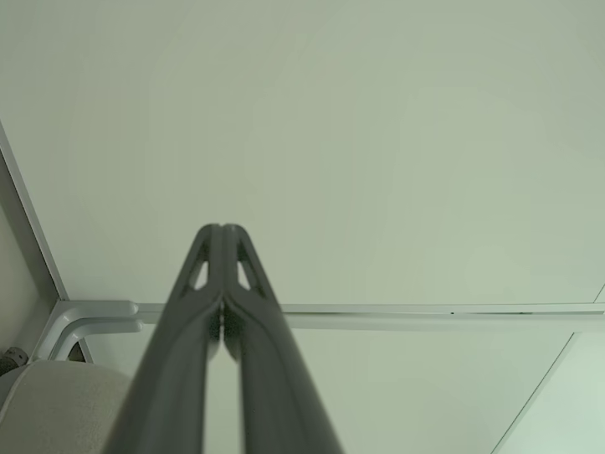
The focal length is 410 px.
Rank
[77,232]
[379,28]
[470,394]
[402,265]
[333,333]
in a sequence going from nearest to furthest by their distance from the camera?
[379,28] → [77,232] → [402,265] → [333,333] → [470,394]

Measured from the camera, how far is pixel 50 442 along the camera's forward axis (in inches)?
20.67

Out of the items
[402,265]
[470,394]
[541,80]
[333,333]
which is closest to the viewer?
[541,80]

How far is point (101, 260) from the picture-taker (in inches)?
30.75

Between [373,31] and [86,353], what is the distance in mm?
957

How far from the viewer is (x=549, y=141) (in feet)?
2.311

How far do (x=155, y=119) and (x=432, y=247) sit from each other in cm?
55.1

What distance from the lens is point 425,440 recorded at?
1.262 m

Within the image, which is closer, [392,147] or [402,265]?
[392,147]

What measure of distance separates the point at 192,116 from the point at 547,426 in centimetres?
124.5

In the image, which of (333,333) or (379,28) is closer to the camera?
(379,28)

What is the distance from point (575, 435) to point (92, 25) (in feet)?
5.064

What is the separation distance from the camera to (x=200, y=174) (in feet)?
2.247

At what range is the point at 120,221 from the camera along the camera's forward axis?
0.726m

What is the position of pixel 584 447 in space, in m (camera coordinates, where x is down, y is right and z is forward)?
(0.630, 0.795, 1.336)

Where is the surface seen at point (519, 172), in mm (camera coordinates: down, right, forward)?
(-89, 341, 736)

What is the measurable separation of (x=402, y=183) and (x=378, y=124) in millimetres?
120

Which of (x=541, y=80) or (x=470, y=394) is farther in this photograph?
(x=470, y=394)

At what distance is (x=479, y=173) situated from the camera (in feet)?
2.401

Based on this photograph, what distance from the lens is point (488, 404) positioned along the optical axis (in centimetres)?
116.1

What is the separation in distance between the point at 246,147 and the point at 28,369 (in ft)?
1.727

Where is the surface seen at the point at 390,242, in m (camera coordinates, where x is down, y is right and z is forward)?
(0.028, 0.159, 0.813)

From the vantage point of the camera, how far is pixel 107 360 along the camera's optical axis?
99.6 cm
